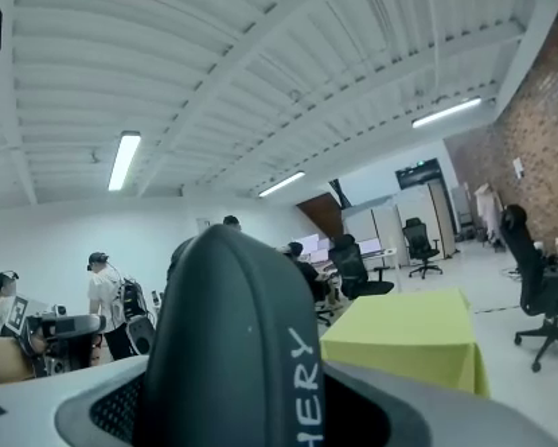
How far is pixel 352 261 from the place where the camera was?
2740 millimetres

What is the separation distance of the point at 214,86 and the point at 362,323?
84.33 inches

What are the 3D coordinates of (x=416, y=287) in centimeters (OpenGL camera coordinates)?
(238.3, -97.6, -316.1)

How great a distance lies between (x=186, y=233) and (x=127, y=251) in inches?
46.23

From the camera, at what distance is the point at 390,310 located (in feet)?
3.228

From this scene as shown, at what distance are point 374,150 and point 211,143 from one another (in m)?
3.205

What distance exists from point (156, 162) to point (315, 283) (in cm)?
272.2

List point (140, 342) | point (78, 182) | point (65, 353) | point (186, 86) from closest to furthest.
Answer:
point (65, 353), point (140, 342), point (186, 86), point (78, 182)

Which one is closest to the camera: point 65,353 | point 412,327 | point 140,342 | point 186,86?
point 65,353

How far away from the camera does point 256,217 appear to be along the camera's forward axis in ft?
17.352

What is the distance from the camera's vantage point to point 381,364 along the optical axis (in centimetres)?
66.8

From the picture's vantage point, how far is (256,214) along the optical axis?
5.324 metres

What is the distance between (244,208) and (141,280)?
3.003 m

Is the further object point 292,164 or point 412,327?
point 292,164

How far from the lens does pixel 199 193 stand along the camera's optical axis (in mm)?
4126

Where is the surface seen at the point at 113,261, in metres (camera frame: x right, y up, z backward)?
(-2.510, -0.504, -2.407)

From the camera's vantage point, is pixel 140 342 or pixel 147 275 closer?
pixel 140 342

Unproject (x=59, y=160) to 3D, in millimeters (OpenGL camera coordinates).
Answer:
(-2651, 969, -1648)

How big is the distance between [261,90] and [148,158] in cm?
180.9

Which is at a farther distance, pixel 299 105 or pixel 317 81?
pixel 299 105

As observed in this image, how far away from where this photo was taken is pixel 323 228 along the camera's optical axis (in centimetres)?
735.6

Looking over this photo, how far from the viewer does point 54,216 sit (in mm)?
1900

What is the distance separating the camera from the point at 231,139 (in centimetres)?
298.5
